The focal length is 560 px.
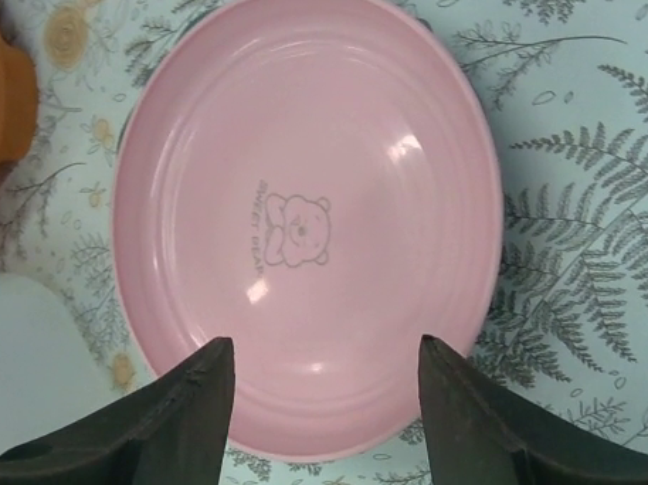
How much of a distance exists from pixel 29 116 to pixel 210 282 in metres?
0.19

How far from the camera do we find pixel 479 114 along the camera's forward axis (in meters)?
0.19

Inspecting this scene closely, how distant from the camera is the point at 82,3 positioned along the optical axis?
344 millimetres

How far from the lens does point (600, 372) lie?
0.21 meters

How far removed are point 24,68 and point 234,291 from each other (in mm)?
215

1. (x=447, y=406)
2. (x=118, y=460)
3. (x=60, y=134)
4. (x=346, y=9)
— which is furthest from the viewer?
(x=60, y=134)

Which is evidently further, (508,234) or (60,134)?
(60,134)

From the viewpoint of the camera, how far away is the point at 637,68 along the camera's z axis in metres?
0.21

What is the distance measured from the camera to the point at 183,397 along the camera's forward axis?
0.10m

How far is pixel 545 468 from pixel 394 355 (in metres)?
0.17

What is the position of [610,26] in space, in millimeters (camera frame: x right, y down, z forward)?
(108, -81, 212)

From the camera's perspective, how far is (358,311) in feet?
0.79

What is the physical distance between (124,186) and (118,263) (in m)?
0.04

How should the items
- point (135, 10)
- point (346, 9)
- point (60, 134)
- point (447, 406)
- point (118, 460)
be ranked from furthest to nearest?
1. point (60, 134)
2. point (135, 10)
3. point (346, 9)
4. point (447, 406)
5. point (118, 460)

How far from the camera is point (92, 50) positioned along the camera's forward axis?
342 millimetres

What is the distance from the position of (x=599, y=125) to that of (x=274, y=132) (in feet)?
0.45

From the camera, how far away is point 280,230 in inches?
10.22

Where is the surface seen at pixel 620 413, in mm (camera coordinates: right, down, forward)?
(117, 67, 212)

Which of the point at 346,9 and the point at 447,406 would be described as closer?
the point at 447,406

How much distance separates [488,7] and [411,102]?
0.05m

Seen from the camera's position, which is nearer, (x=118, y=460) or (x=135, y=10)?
(x=118, y=460)

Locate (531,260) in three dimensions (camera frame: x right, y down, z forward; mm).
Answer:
(85, 7, 227)

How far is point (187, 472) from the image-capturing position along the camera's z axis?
0.322 feet
